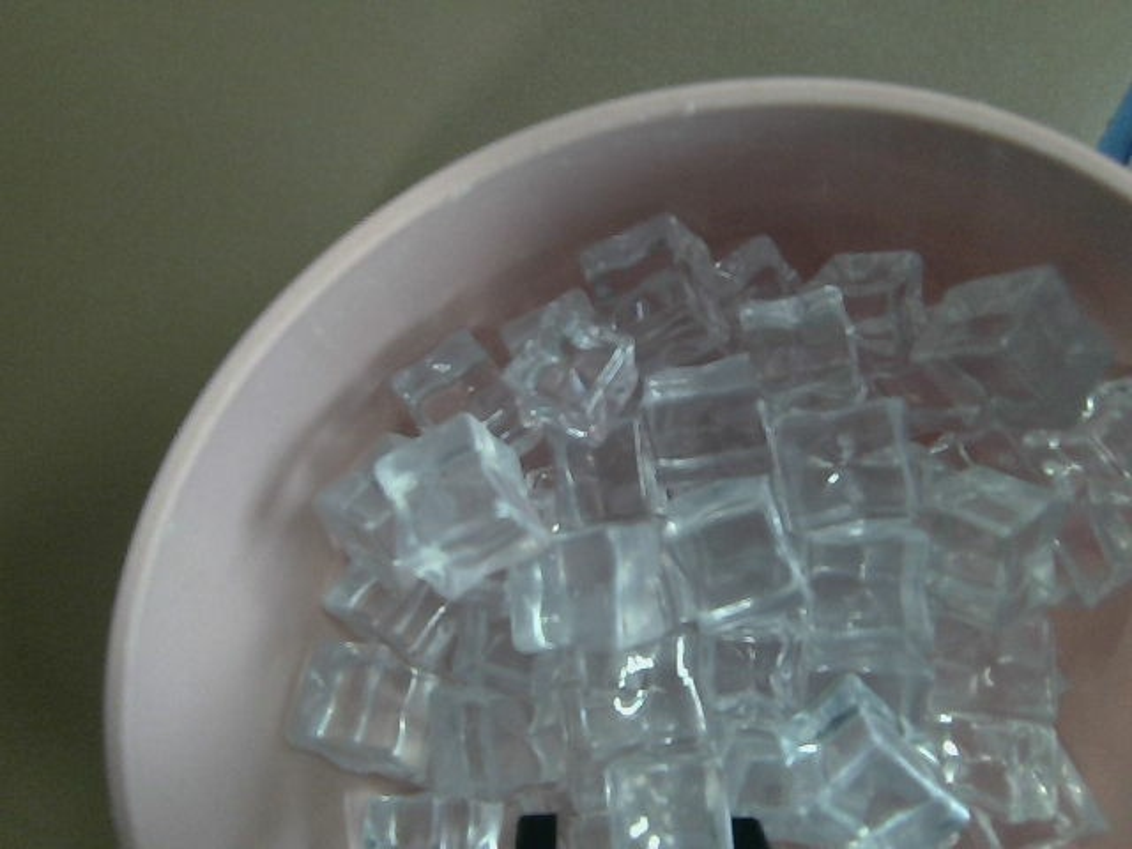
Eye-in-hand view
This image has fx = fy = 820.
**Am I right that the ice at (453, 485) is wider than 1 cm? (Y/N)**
Y

